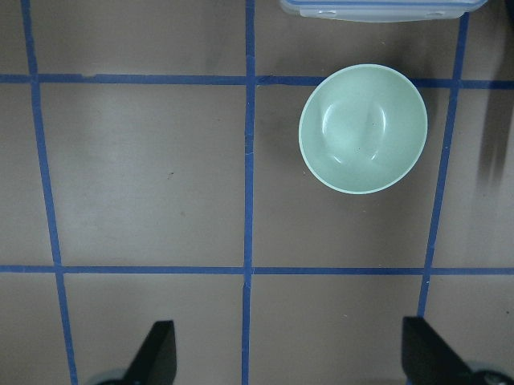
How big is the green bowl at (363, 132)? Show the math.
Physical size ≈ 13.6 cm
Edges: (363, 64), (363, 193)
Apparent size = 193 - 64 = 129 px
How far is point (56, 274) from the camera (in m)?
0.490
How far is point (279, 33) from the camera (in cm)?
41.7
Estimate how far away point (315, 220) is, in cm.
47.7
